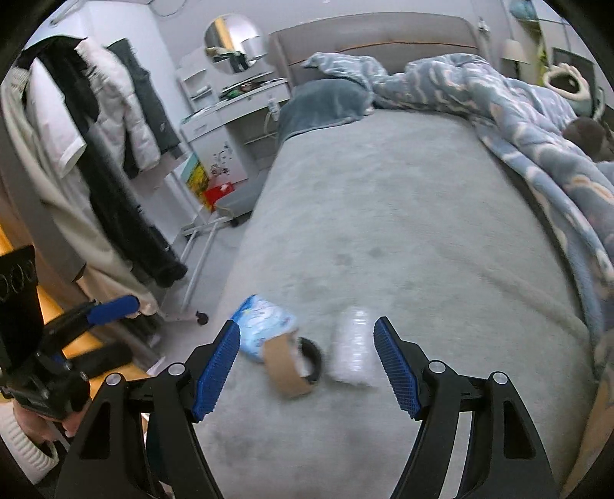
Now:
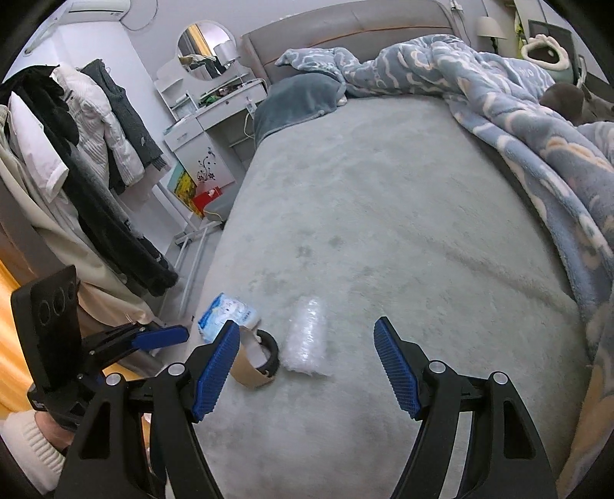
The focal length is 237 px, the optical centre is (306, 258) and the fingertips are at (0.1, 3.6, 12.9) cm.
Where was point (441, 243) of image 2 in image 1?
[476, 264]
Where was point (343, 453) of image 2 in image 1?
[385, 463]
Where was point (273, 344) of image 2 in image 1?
[316, 353]
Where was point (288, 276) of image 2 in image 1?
[328, 283]
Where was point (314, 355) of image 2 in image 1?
[365, 366]
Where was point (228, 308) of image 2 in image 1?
[263, 311]
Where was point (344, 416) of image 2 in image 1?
[388, 427]
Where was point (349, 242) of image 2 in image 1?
[389, 254]
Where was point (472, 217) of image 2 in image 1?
[502, 242]
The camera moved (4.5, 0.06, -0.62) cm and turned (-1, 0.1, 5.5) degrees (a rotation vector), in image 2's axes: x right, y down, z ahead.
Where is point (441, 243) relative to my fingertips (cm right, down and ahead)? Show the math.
In image 1: (476, 264)
Lens distortion: too large to triangulate
Estimated depth ≈ 21.1 cm
Right of the camera ≈ 13.6 cm
Down from the camera ≈ -1.5 cm
Offset = (right, down, depth) - fingertips = (13.6, -1.5, 21.1) - (0.1, 3.6, 12.9) = (13.5, -5.1, 8.2) cm
Between the fingers? no
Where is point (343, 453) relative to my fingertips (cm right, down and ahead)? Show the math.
In image 1: (385, 463)
Lens distortion: too large to triangulate
Estimated depth ≈ 12.5 cm
Right of the camera ≈ 2.7 cm
Down from the camera ≈ 14.0 cm
Offset = (right, down, depth) - fingertips = (2.7, 14.0, 12.5) - (0.1, 3.6, 12.9) = (2.6, 10.4, -0.4) cm
Between the fingers? no
